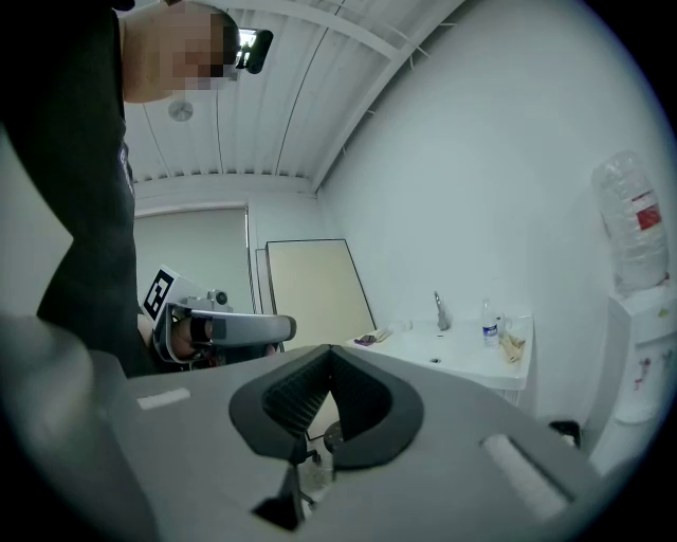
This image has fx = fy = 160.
Out of the point at column 300, row 320 and the point at column 304, row 163, which is closer in?
Answer:
point at column 300, row 320
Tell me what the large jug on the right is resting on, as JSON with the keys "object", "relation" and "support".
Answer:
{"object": "large jug", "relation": "on", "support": "white water dispenser"}
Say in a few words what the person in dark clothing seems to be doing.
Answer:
Operating hand-held grippers
What's the depth to the point at column 216, row 158? Measure in m. Just the number.
Answer:
1.38
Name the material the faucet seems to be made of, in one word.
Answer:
Metal
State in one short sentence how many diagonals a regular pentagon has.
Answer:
A regular pentagon has five diagonals.
depth of the sink located at column 464, row 349
Measure in m. Just the number.
Answer:
0.68
